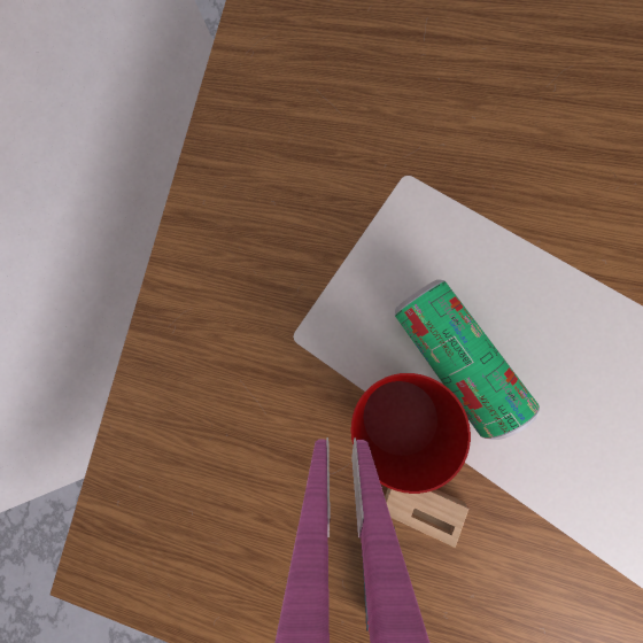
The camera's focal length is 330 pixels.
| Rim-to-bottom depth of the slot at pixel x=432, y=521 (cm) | 0.8 cm |
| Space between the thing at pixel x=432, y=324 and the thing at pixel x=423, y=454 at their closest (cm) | 1.0 cm |
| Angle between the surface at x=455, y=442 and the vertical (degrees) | 7 degrees |
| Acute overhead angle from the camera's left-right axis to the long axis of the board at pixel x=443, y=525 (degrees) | 22 degrees |
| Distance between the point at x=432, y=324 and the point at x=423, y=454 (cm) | 11.7 cm |
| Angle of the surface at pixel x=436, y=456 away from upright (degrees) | 7 degrees |
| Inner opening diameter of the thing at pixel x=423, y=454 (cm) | 8.3 cm |
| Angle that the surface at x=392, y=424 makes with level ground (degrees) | 0 degrees |
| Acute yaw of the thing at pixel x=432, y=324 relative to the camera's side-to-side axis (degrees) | 57 degrees |
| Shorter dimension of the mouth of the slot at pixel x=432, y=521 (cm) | 0.8 cm |
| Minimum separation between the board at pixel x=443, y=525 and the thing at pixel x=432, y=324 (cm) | 6.2 cm |
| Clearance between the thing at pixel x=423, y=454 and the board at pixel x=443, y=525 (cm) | 1.3 cm |
